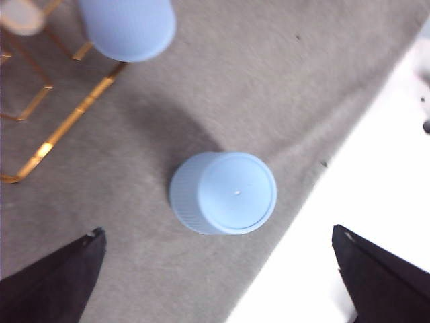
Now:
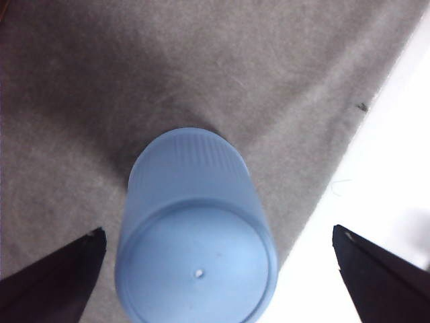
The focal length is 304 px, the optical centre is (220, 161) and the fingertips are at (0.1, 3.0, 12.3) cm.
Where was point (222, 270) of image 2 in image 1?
[249, 193]
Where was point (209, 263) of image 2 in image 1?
[243, 188]
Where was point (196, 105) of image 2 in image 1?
[221, 141]
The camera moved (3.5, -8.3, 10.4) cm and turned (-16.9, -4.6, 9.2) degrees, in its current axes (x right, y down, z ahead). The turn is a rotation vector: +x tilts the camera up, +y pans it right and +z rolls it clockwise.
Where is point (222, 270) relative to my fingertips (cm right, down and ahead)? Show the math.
Match in image 1: (249, 193)
Lens distortion: small
With the camera's turn undone = (249, 193) rotated by (16.9, 4.6, -9.2) degrees = (272, 95)
Shift in y = 95 - 270 = -175 px
Pixels from centre = 95 - 161 = -66 px
Depth = (focal length * move down - pixels from centre * move ahead) / shift = (304 * (-8.3) - (-66) * 10.4) / (-175) = (-2523.2 - (-686.4)) / (-175) = -1836.8 / (-175) = 10.5 cm
Right of the camera = (x - centre x) * depth / focal length = (222 - 220) * 10.5 / 304 = 0.1 cm
Down from the camera = (y - centre y) * depth / focal length = (270 - 161) * 10.5 / 304 = 3.8 cm
Offset = (right, down, depth) - fingertips = (0.1, 3.8, 10.5) - (0.1, 3.0, 12.3) = (0.0, 0.8, -1.8) cm
Would closing now pinch that exact spot? yes
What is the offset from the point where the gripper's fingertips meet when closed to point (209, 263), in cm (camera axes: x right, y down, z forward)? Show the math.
Match in image 1: (243, 188)
Lens distortion: small
With the camera's turn undone = (243, 188) rotated by (16.9, 4.6, -9.2) degrees = (265, 91)
Shift in y = 91 - 263 = -172 px
Pixels from centre = 91 - 161 = -70 px
Depth = (focal length * move down - pixels from centre * move ahead) / shift = (304 * (-8.3) - (-70) * 10.4) / (-172) = (-2523.2 - (-728)) / (-172) = -1795.2 / (-172) = 10.4 cm
Right of the camera = (x - centre x) * depth / focal length = (209 - 220) * 10.4 / 304 = -0.4 cm
Down from the camera = (y - centre y) * depth / focal length = (263 - 161) * 10.4 / 304 = 3.5 cm
Offset = (right, down, depth) - fingertips = (-0.4, 3.5, 10.4) - (0.1, 3.0, 12.3) = (-0.5, 0.5, -1.9) cm
Would closing now pinch that exact spot? yes
